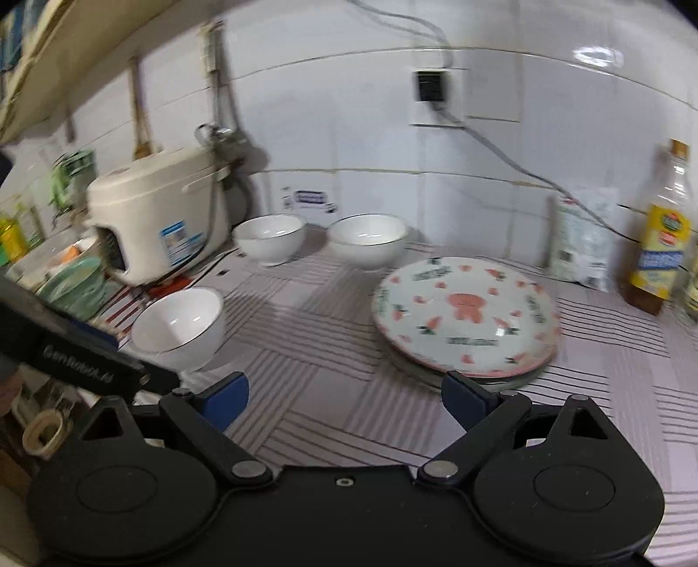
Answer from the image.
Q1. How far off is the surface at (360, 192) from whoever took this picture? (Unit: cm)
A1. Close to 54 cm.

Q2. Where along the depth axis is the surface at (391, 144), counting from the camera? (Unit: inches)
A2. The camera is 18 in from the surface at (391, 144).

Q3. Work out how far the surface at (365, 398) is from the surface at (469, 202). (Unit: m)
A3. Somewhere around 0.35 m.

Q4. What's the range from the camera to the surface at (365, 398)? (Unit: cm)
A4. Depth: 30 cm.

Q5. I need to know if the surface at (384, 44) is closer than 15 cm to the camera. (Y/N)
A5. N

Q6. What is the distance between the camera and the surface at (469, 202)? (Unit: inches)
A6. 18 in from the camera.

